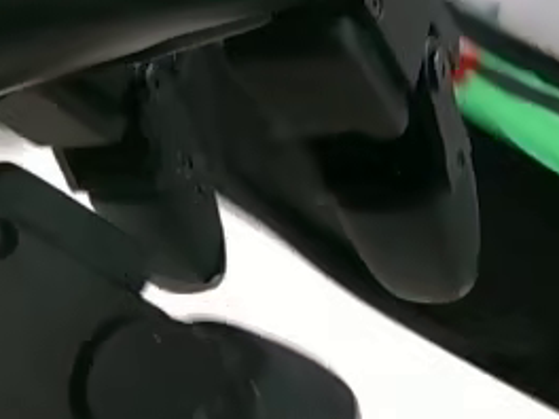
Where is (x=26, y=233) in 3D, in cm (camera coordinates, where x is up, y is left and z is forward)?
(-0.3, 2.9, 9.9)

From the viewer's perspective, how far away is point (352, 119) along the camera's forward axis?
123mm

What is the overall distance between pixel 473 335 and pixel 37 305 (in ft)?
2.91

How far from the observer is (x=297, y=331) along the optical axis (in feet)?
1.82

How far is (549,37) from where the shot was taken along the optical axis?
2083 millimetres

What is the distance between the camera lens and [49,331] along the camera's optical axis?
0.328 feet

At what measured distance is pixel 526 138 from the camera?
915mm

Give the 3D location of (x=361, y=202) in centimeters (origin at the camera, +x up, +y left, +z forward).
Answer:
(0.1, -1.3, 13.2)

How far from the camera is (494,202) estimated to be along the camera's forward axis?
0.91m

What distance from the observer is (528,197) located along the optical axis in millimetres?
893

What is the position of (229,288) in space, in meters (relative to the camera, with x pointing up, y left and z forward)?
(-0.053, 0.033, 0.571)

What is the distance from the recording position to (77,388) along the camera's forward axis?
104mm

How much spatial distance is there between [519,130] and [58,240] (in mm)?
884

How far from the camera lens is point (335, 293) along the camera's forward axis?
633mm

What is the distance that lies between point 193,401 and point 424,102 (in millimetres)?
55
